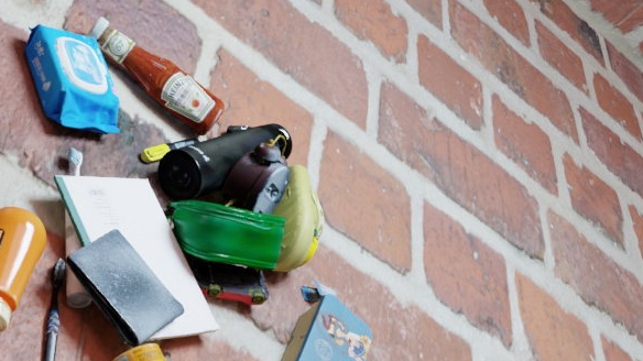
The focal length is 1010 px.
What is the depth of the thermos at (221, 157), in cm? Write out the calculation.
Edge pixels: (158, 184), (289, 132)
Physical span parallel to the image plane ≈ 18.9 cm
Span in the image = sqrt((289 - 158)^2 + (184 - 132)^2) = 141 px
Distance = focal length * physical span / span in the image = 1010 * 18.9 / 141 = 135.4 cm
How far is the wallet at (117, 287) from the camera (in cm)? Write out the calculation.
Edge pixels: (90, 242), (159, 330)
Physical span parallel to the image plane ≈ 11.9 cm
Span in the image = sqrt((159 - 90)^2 + (330 - 242)^2) = 112 px
Distance = focal length * physical span / span in the image = 1010 * 11.9 / 112 = 107.3 cm
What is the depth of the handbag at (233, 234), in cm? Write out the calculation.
Edge pixels: (166, 213), (284, 236)
Physical span parallel to the image plane ≈ 14.6 cm
Span in the image = sqrt((284 - 166)^2 + (236 - 213)^2) = 120 px
Distance = focal length * physical span / span in the image = 1010 * 14.6 / 120 = 122.9 cm
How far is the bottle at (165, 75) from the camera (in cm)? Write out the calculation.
Edge pixels: (92, 26), (217, 123)
Physical span parallel to the image plane ≈ 21.3 cm
Span in the image = sqrt((217 - 92)^2 + (123 - 26)^2) = 158 px
Distance = focal length * physical span / span in the image = 1010 * 21.3 / 158 = 136.2 cm
